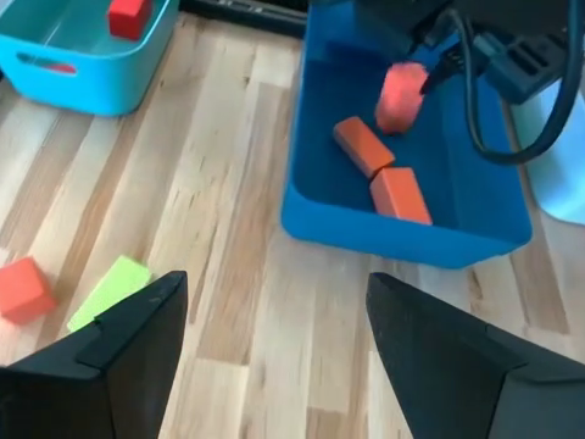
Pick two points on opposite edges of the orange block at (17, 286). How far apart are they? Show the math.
Physical span ≈ 3.9 cm
Endpoints: (7, 266), (33, 318)
Apparent span = √((33 − 7)² + (318 − 266)²) = 58 px
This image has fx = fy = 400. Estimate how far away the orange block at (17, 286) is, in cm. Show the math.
Distance = focal length × physical span ÷ apparent span = 400 × 3.9 ÷ 58 = 26.9 cm
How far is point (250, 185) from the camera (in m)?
0.350
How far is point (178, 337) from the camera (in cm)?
9.6
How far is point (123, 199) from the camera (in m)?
0.325
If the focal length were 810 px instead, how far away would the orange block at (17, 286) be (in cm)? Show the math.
Distance = focal length × physical span ÷ apparent span = 810 × 3.9 ÷ 58 = 54.5 cm
